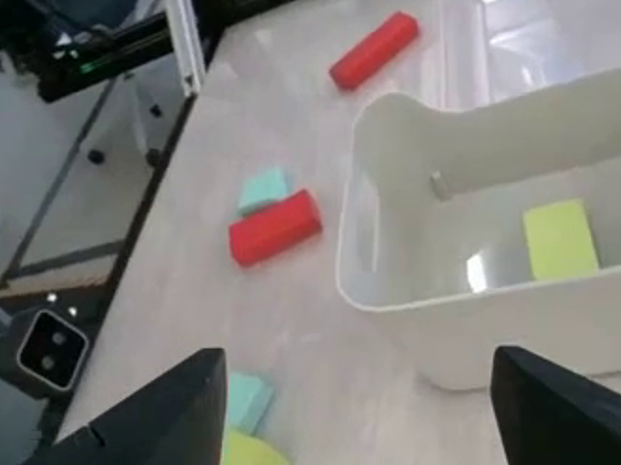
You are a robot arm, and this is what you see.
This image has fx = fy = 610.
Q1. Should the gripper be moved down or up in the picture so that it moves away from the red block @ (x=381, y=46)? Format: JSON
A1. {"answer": "down"}

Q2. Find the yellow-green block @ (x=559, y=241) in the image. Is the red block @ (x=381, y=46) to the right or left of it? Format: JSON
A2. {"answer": "left"}

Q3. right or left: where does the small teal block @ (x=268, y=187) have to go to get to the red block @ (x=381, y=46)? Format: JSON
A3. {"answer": "right"}

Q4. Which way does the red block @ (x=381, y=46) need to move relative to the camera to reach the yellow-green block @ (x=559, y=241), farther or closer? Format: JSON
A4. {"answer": "closer"}

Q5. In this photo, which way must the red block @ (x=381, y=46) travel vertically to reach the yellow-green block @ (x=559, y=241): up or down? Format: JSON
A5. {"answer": "down"}

